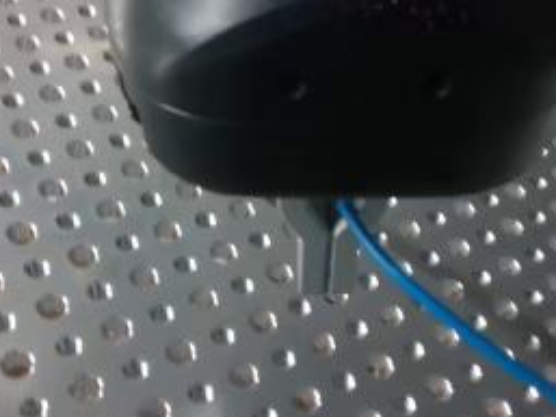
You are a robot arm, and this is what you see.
What distance is point (x=219, y=392) from the camera at? Roughly is fine. Answer: 19 cm
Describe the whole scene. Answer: A dark, rounded body fills the top of the view, with grey finger-like parts sticking out below it. A blue cable runs from near these parts toward the lower right. Beneath everything is a silvery metal surface covered in a regular pattern of round dimples or holes.
What's the range from the camera to point (x=552, y=411)? Roughly is fine. Answer: 21 cm
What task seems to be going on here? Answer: The gripper seems to be handling a cable over a metal surface.
Range to the perforated table at (x=27, y=323)? Roughly is fine. Answer: 19 cm
What distance separates point (x=258, y=364) from the camera? Roughly is fine. Answer: 20 cm
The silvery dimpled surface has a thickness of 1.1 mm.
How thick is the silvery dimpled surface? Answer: 1.1 mm
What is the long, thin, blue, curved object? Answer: A cable
